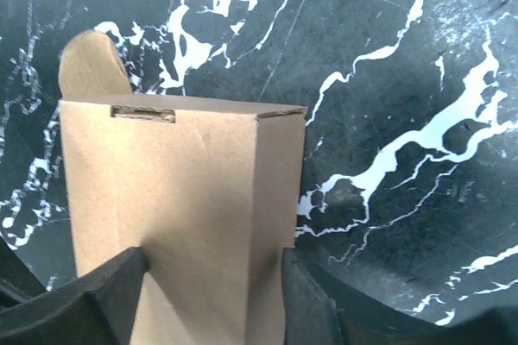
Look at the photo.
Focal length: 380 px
[INFO] the box at [184, 164] distance from fingertips: 4.2cm
